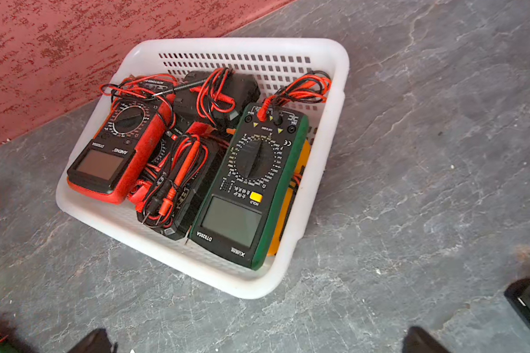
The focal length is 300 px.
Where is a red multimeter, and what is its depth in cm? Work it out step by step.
Location: (104, 169)
Opposite edges: (99, 199), (149, 76)
Span in pixels = √((149 - 99)² + (199 - 76)²) = 133 px
Real span ≈ 18.2 cm
Distance = focal length · real span / span in pixels = 300 · 18.2 / 133 = 41.1 cm
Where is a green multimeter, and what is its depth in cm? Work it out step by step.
Location: (241, 207)
Opposite edges: (223, 257), (281, 107)
Span in pixels = √((281 - 223)² + (257 - 107)²) = 161 px
Real span ≈ 16.4 cm
Distance = focal length · real span / span in pixels = 300 · 16.4 / 161 = 30.6 cm
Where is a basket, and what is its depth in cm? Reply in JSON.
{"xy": [276, 61], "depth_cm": 36.8}
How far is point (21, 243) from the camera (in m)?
0.567
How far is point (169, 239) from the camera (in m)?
0.351
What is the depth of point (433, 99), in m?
0.363
